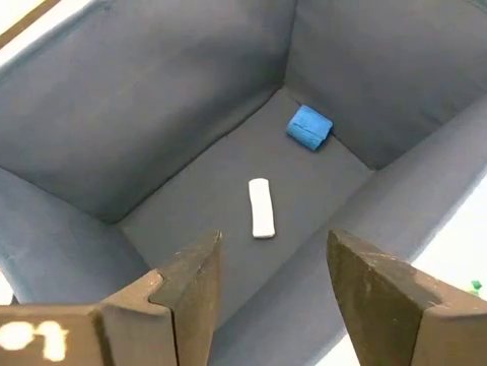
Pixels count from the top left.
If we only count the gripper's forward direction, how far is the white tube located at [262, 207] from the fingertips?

about 31.2 cm

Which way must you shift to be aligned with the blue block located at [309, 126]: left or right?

right

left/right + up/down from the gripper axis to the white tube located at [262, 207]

right 0.8 cm, down 12.4 cm

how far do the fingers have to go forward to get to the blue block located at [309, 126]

about 37.3 cm

